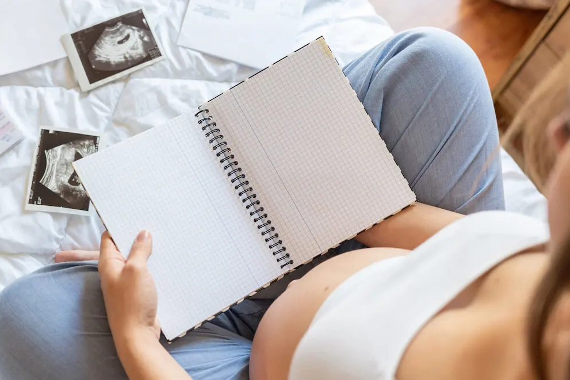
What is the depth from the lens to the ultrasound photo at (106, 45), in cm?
104.7
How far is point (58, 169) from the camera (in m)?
0.969
